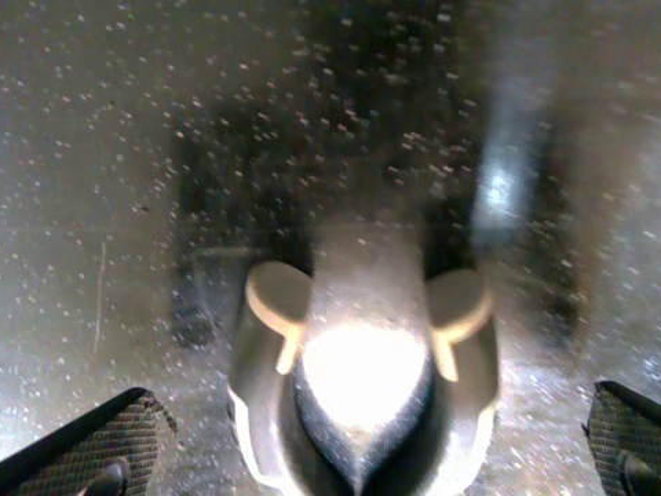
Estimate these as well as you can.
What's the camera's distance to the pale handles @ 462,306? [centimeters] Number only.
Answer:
8.3
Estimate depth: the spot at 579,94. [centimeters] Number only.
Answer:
7.0
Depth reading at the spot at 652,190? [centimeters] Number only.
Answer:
7.8
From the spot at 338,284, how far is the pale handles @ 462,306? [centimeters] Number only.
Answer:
2.5
